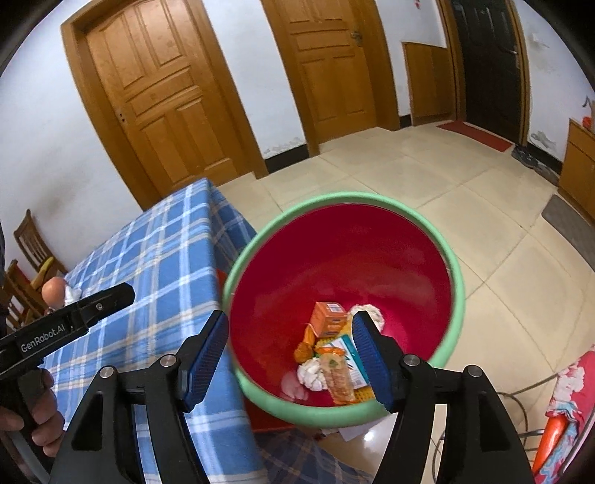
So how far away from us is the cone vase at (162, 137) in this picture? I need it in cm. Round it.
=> I can't spot any cone vase.
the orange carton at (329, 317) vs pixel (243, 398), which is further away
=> Looks like the orange carton at (329, 317).
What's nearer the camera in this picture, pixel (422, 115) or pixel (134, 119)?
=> It looks like pixel (134, 119) is nearer.
